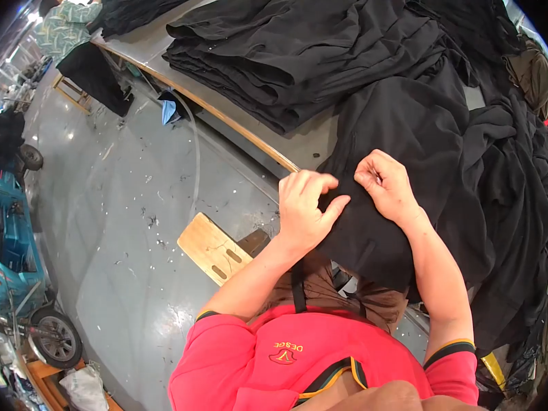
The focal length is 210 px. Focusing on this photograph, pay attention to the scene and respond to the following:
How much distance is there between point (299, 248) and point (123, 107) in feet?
6.100

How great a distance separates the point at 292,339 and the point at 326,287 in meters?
0.291

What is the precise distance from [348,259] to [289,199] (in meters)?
0.124

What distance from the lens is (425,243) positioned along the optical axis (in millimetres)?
236

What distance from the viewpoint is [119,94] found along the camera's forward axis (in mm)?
1218

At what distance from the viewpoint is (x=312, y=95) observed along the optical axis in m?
0.281

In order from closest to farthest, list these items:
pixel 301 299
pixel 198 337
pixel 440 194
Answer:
1. pixel 198 337
2. pixel 440 194
3. pixel 301 299

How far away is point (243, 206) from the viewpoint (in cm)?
115.0

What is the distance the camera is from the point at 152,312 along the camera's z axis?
1.060 metres

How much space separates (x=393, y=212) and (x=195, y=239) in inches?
20.90

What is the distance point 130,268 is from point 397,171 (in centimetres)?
150.5

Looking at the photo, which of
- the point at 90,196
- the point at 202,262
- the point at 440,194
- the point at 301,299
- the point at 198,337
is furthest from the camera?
the point at 90,196

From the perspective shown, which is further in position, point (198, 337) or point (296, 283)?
point (296, 283)

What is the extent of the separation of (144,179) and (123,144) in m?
0.420

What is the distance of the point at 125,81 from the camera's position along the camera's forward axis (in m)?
1.309

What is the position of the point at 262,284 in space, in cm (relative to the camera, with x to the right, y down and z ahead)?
(-1.6, 11.7, 29.4)

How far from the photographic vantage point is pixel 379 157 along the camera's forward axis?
254mm

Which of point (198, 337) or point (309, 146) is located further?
point (309, 146)

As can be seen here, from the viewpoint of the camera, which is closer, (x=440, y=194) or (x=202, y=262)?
(x=440, y=194)

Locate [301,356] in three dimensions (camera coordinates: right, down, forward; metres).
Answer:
(0.032, 0.168, 0.189)

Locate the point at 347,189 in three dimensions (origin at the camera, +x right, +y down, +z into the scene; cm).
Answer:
(10.7, -2.4, 29.4)

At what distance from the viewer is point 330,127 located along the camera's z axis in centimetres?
33.1

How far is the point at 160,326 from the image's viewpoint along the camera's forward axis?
103.7cm
